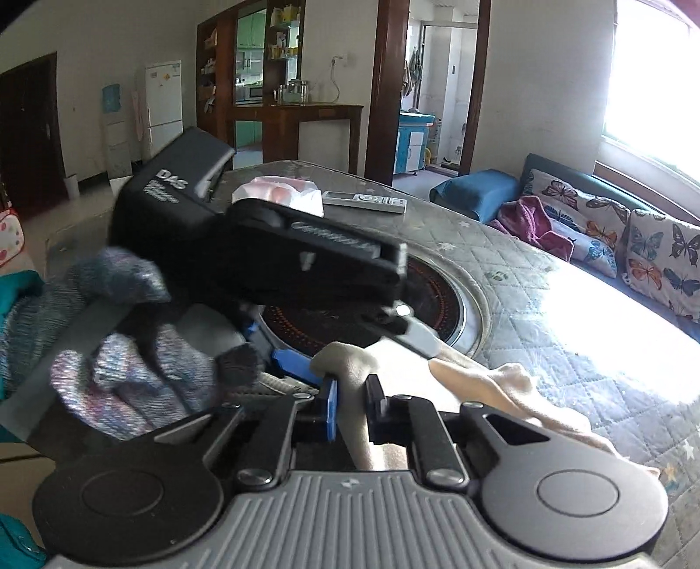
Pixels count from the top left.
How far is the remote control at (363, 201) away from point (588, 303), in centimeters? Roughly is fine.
~41 cm

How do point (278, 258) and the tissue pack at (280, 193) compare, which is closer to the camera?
It's point (278, 258).

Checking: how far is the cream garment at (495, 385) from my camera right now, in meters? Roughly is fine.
Its depth is about 0.23 m.

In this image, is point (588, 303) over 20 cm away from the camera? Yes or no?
yes

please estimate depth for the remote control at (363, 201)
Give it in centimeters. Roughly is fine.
56 cm, roughly.

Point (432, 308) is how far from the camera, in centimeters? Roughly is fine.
35 cm from the camera.

